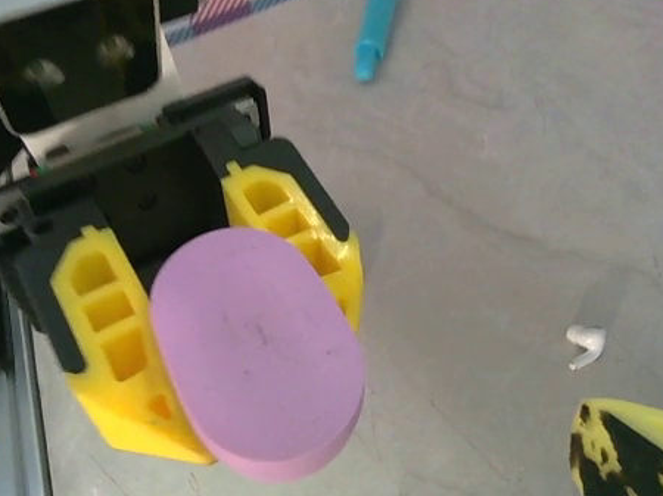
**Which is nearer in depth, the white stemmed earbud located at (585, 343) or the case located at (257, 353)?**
The case.

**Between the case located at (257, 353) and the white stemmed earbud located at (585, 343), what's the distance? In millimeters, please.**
Just about 329 millimeters.

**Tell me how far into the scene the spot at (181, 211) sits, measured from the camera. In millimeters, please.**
The spot at (181, 211) sits about 188 millimeters away.

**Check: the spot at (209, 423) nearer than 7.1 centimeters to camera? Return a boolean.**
false

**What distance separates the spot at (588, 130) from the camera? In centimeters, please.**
About 52.2 centimeters.

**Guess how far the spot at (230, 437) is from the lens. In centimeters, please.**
Maybe 11.6 centimeters.

